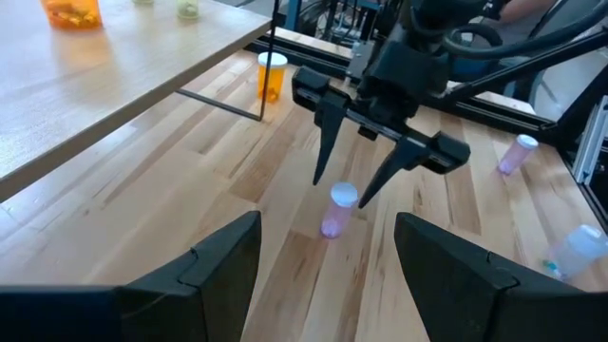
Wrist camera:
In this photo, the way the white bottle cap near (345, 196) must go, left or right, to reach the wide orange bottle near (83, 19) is left.
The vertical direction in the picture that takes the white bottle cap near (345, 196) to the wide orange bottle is up.
